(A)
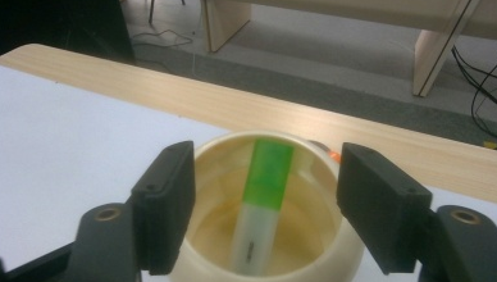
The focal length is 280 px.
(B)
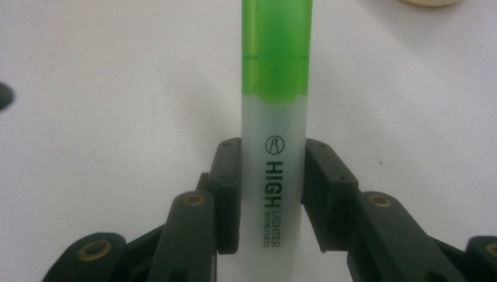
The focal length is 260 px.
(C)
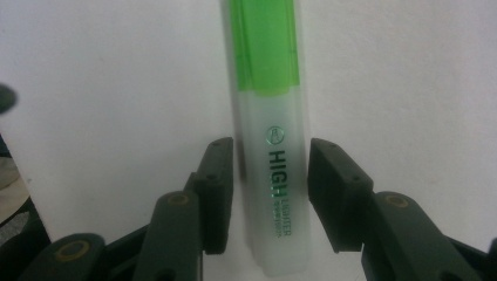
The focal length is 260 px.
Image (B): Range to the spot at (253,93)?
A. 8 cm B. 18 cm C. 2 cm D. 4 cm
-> A
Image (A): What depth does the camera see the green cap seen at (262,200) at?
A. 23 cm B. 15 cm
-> B
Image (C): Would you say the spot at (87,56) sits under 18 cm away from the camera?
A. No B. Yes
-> B
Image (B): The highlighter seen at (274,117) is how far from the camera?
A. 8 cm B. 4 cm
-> A
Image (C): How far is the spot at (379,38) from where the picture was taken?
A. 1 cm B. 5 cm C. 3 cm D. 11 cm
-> D
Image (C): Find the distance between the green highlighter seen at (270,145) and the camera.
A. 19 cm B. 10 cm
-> B
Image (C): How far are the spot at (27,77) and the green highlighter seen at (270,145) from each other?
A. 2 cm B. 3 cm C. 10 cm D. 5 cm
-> C
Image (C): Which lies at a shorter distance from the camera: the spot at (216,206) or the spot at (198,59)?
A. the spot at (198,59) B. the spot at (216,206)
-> B
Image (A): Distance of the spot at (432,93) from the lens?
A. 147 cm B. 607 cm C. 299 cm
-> A
